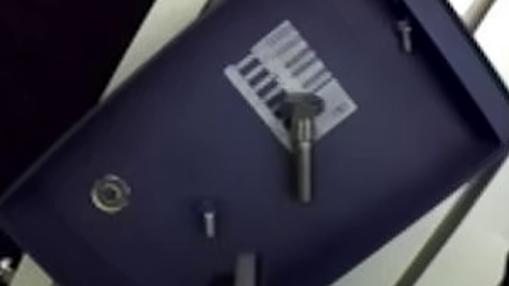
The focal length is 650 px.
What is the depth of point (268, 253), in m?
0.309
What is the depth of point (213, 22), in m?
0.270
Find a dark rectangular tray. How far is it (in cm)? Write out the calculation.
Location: (176, 137)
Edges: (171, 43), (345, 270)
Size in pixels = √((345 − 171)² + (270 − 43)²) = 286 px
Actual size ≈ 12.6 cm
Distance from the camera = focal length × actual size ÷ size in pixels = 650 × 12.6 ÷ 286 = 28.6 cm
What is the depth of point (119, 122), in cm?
28.4
